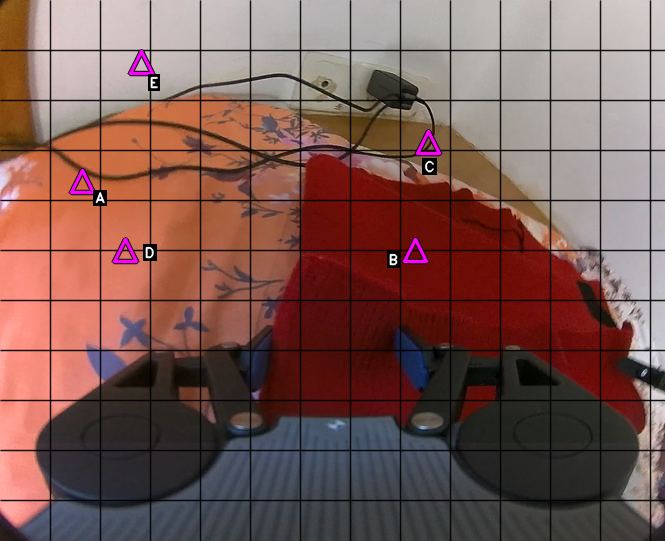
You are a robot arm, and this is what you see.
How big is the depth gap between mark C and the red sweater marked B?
11.1 inches.

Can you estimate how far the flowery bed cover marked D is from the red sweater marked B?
8.3 inches.

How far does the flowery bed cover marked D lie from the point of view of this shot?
6.7 inches.

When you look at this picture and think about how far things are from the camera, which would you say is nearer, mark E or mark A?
Mark A.

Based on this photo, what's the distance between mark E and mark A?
5.8 inches.

